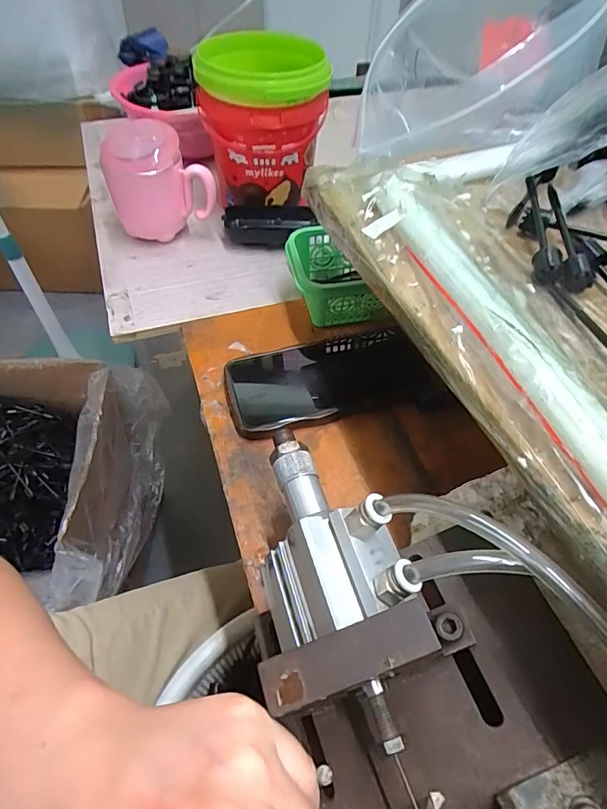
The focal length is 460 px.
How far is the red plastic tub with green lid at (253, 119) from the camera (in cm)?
49.8
